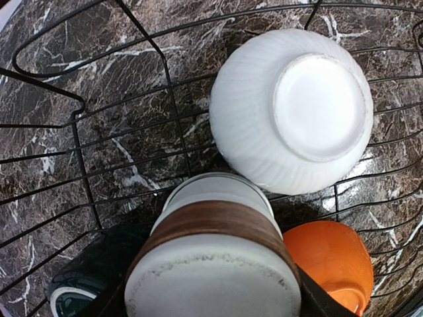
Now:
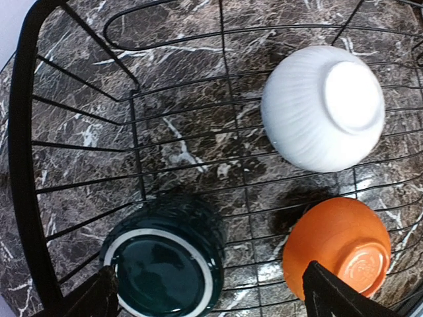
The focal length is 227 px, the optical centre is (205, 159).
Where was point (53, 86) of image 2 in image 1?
[11, 108]
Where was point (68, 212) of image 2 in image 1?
[42, 234]
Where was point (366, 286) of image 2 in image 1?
out of view
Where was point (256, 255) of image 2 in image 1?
hidden
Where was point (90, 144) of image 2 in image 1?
[49, 169]
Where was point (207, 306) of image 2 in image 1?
out of view
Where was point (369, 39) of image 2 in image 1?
[359, 16]
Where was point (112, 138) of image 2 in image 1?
[67, 161]
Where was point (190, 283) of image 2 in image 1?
out of view
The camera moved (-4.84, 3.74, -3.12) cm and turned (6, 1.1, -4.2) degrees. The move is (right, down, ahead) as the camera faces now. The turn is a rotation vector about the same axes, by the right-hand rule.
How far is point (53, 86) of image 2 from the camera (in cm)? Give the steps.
Match in image 1: (11, 108)
Lens distortion: too large to triangulate
Depth: about 24.9 cm
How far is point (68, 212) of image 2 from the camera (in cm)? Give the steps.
Match in image 1: (42, 234)
Lens distortion: too large to triangulate
Depth: about 24.3 cm
